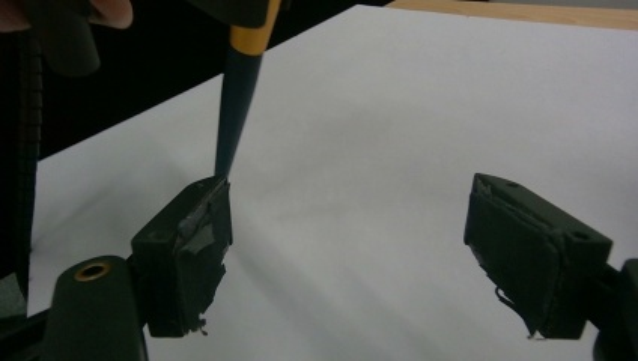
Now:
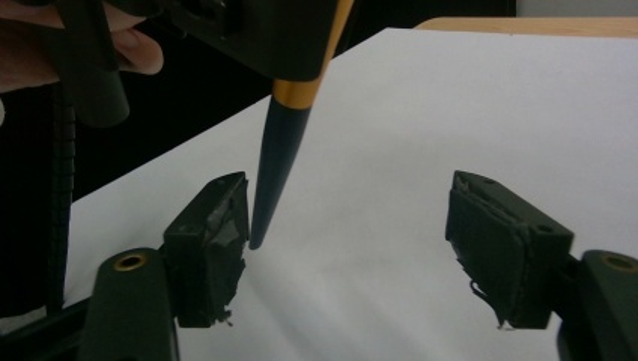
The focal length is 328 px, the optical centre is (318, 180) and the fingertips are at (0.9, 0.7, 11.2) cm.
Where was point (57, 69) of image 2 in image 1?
[29, 16]
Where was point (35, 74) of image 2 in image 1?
[6, 20]
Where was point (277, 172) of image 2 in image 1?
[235, 120]
